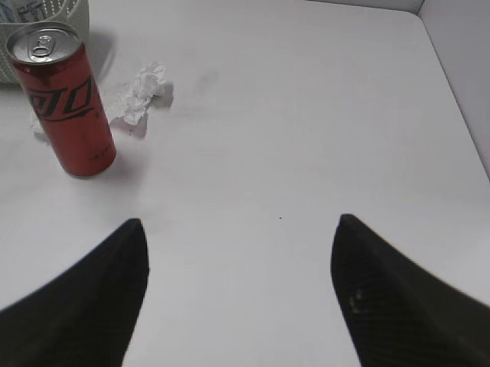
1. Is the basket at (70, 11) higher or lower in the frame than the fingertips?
higher
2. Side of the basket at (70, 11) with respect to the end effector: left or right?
left
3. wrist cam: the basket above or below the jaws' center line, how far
5.8 cm up
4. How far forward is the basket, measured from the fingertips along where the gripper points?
37.3 cm
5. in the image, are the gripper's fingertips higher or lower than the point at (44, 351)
higher
